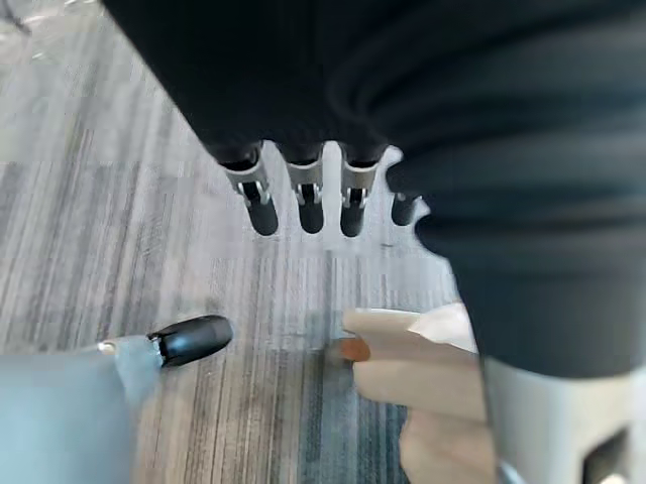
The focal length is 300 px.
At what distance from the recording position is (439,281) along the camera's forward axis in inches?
27.50

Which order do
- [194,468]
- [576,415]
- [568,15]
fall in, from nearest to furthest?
[568,15] → [576,415] → [194,468]

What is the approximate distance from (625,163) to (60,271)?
72.0 centimetres

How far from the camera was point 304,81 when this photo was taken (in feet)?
0.231

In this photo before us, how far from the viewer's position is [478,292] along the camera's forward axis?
6.8cm

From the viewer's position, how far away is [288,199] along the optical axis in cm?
65.7

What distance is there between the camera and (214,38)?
63 mm

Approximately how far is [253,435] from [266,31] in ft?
1.994

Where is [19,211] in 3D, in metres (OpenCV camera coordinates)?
(-0.565, -0.073, 0.549)

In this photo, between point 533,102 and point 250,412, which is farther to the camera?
point 250,412

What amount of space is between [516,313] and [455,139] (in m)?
0.038

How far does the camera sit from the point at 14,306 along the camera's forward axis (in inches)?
20.15

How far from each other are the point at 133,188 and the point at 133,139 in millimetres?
108

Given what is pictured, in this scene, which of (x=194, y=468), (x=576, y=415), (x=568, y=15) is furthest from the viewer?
(x=194, y=468)

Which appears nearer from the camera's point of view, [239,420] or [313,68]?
[313,68]

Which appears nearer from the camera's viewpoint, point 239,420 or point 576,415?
point 576,415

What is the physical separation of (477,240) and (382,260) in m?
0.617

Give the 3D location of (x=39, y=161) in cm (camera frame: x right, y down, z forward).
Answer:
(-55.4, -17.0, 57.7)

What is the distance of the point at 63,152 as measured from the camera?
23.18 inches

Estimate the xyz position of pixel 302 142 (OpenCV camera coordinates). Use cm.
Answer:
(-0.9, -3.4, 9.6)

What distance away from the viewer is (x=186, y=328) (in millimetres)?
510

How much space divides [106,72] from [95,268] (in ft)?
1.423

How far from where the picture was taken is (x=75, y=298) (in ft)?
1.744
